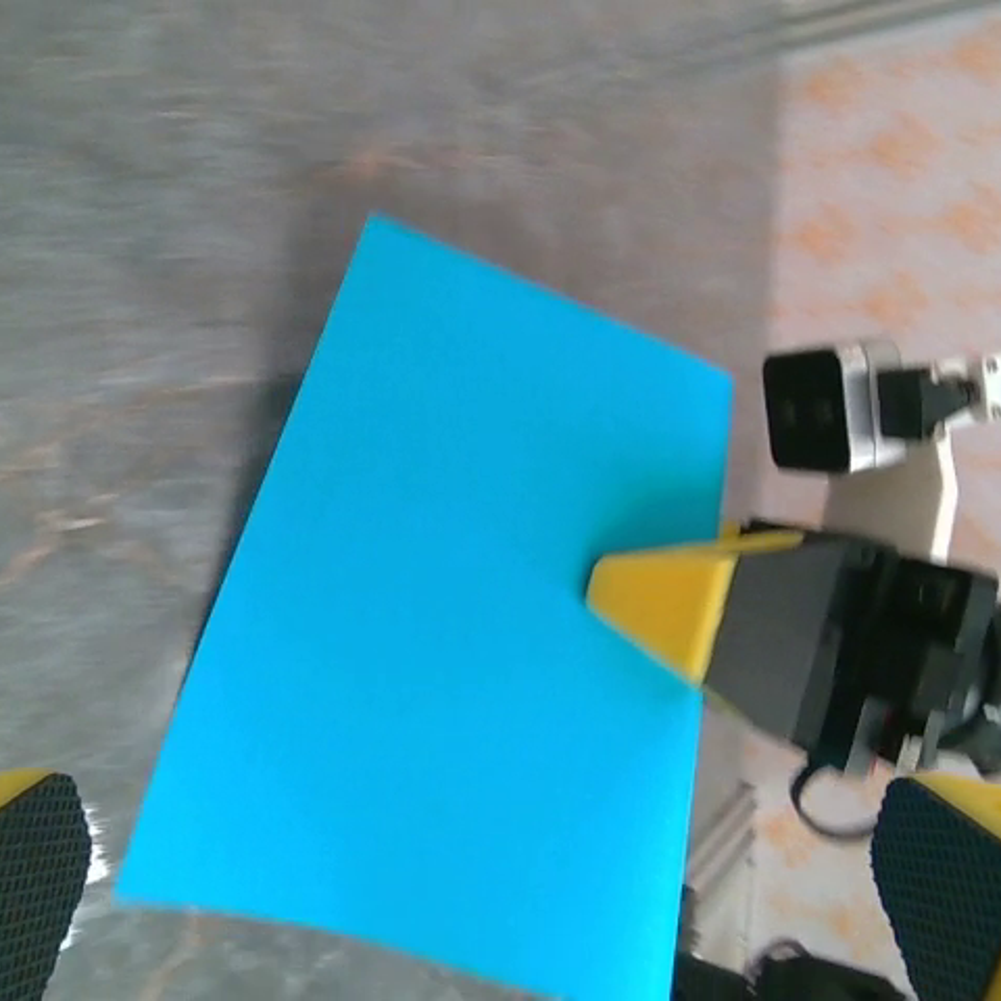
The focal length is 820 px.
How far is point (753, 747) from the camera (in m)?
0.80
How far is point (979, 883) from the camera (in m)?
0.07
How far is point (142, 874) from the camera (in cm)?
19.4
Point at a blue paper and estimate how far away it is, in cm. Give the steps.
Position in the image: (420, 760)
Endpoints: (392, 944), (538, 289)
Size in the image = sqrt((538 - 392)^2 + (944 - 289)^2) = 671 px
Real size ≈ 18.8 cm
Depth = focal length * real size / size in the image = 820 * 18.8 / 671 = 23.0 cm
